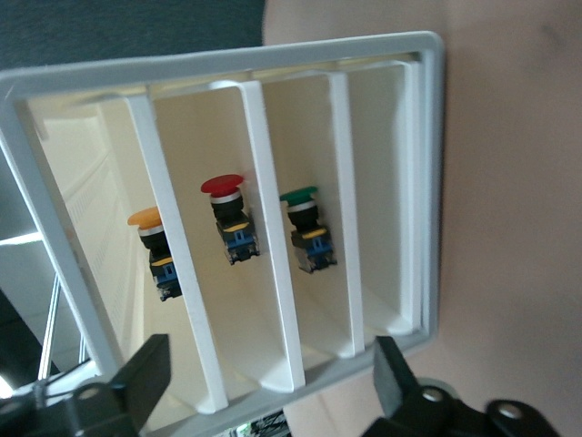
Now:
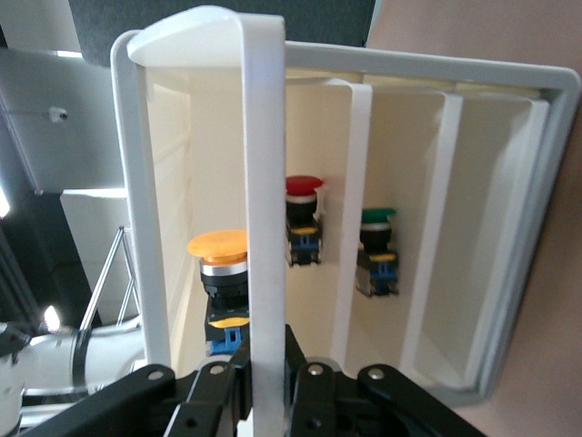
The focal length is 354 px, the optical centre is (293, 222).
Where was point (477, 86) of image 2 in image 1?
[355, 61]
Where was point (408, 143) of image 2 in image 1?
[311, 123]
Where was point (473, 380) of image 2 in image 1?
[418, 320]
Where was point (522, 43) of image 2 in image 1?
[389, 14]
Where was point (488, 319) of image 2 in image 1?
[418, 264]
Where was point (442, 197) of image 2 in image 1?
[350, 166]
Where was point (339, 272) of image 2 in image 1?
[274, 257]
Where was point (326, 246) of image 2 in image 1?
[260, 237]
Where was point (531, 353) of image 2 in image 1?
[457, 284]
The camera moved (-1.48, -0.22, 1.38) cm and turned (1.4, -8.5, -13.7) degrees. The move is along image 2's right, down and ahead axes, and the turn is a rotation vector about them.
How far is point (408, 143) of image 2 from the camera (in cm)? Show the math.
In image 1: (311, 123)
Lens distortion: small
Without the rotation = (311, 123) rotated by (-1.4, 8.5, 13.7) degrees = (386, 143)
Parallax in x = 386 - 408 = -22 px
Pixels from centre = 386 - 293 = 93 px
Depth = (focal length · move right - pixels from centre · move ahead) / parallax = (354 · (-1.48) - 93 · 1.38) / (-22) = (-523.92 - 128.34) / (-22) = -652.26 / (-22) = 29.6 cm
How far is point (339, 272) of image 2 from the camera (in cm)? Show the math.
In image 1: (274, 257)
Lens distortion: small
Without the rotation = (274, 257) rotated by (-1.4, 8.5, 13.7) degrees = (317, 266)
Parallax in x = 317 - 339 = -22 px
Pixels from centre = 317 - 293 = 24 px
Depth = (focal length · move right - pixels from centre · move ahead) / parallax = (354 · (-1.48) - 24 · 1.38) / (-22) = (-523.92 - 33.12) / (-22) = -557.04 / (-22) = 25.3 cm
